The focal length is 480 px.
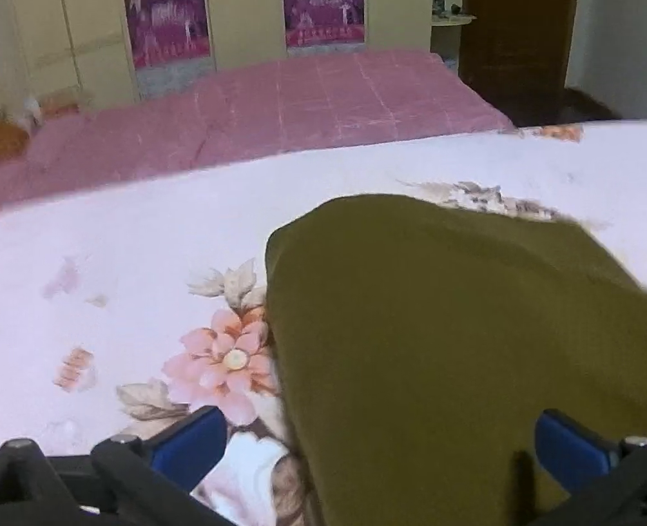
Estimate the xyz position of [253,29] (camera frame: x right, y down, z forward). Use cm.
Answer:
(-34.4, -106.3, 200.4)

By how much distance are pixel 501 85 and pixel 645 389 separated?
9.183 ft

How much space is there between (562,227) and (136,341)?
0.321m

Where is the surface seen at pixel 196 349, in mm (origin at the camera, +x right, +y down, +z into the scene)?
(-81, 53, 294)

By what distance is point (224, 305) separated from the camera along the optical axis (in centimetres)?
32.3

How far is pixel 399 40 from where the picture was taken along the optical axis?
2114mm

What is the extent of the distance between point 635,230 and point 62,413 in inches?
18.01

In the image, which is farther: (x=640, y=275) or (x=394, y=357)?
(x=640, y=275)

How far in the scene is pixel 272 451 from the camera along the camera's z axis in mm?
233

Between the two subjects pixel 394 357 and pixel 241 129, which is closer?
pixel 394 357

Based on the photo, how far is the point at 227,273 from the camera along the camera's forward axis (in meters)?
0.343

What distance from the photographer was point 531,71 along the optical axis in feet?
8.322

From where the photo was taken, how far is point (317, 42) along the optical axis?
6.833 feet

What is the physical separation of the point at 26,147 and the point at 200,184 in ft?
4.390

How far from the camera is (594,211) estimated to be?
0.375m

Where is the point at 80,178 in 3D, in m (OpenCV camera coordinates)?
(-0.686, -0.244, 1.212)

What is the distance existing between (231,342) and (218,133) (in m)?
1.082

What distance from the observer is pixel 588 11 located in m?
2.249

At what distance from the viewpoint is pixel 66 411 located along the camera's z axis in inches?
10.28

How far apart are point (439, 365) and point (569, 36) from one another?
2983 millimetres

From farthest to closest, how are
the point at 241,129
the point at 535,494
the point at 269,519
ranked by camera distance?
1. the point at 241,129
2. the point at 269,519
3. the point at 535,494

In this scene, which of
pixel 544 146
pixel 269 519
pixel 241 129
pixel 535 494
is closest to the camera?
pixel 535 494
